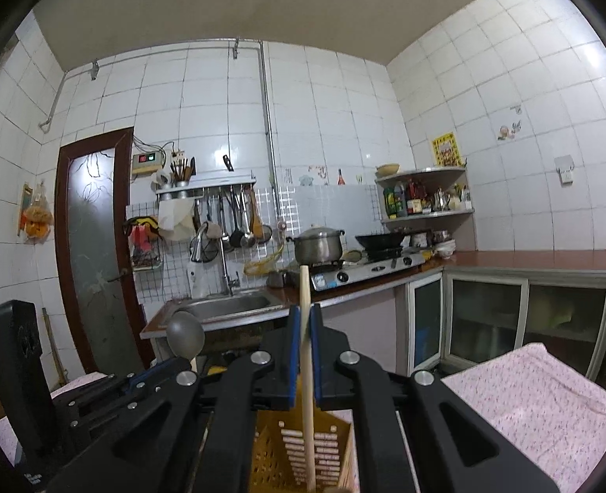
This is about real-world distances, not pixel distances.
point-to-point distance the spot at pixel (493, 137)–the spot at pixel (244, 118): 1.77 m.
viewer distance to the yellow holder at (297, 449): 0.16 m.
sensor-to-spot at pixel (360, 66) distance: 1.82 m.
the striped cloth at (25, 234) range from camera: No striped cloth in view.
